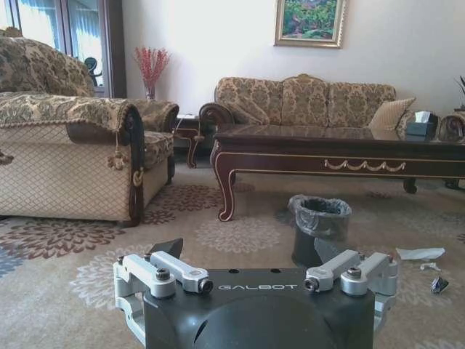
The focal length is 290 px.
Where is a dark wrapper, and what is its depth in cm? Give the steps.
Position in the image: (438, 285)
Endpoints: (431, 292), (444, 279)
Span in pixels = sqrt((444 - 431)^2 + (292 - 279)^2) = 18 px
Actual span: about 6.7 cm
Depth = focal length * actual span / span in pixels = 290 * 6.7 / 18 = 107.9 cm
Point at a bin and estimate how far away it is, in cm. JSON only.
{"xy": [320, 229], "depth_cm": 112.6}
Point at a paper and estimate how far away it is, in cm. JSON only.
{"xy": [419, 254], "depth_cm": 129.9}
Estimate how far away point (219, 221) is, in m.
1.67
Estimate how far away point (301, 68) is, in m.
3.43
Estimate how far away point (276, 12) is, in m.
3.28
